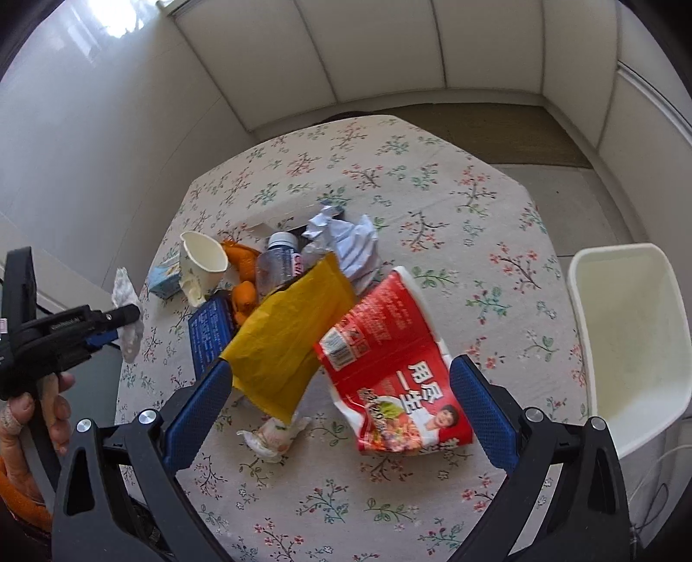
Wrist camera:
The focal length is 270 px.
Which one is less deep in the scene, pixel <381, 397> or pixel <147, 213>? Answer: Pixel <381, 397> is nearer.
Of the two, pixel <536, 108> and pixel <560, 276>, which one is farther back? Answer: Pixel <536, 108>, by depth.
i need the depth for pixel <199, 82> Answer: It's 0.627 meters away.
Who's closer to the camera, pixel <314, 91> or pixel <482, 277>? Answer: Pretty sure it's pixel <482, 277>.
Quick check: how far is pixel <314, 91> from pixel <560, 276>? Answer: Approximately 0.949 meters.
